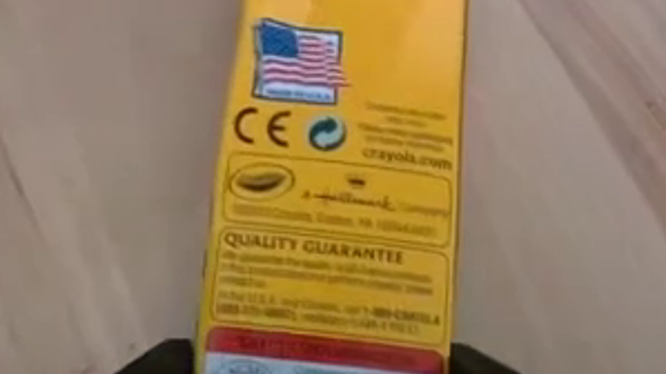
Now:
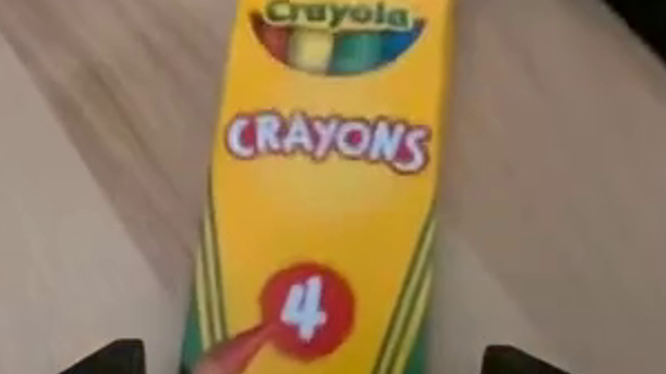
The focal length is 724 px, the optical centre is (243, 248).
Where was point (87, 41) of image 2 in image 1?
[641, 66]
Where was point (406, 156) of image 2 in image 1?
out of view
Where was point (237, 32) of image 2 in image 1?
out of view
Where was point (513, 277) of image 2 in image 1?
out of view
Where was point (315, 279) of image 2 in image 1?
out of view
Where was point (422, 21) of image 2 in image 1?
out of view
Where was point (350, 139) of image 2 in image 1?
out of view
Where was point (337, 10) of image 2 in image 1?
out of view
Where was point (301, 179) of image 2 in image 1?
out of view
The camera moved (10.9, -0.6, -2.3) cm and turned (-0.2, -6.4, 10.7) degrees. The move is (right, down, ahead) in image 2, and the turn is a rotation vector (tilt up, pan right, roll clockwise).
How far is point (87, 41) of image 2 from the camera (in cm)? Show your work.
Same point in image 1: (641, 66)
Lens distortion: small
With the camera's turn undone = (641, 66) rotated by (0.2, 6.4, -10.7) degrees = (708, -33)
Disparity in x = 708 - 87 = 621 px
Pixels from centre = 708 - 243 = 465 px
Depth = (focal length * move right - pixels from centre * move ahead) / disparity = (724 * 10.9 - 465 * (-2.3)) / 621 = (7891.6 - (-1069.5)) / 621 = 8961.1 / 621 = 14.4 cm
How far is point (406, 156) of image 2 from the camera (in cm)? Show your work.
Same point in image 1: out of view, so can't triangulate
Depth ~ 11.6 cm
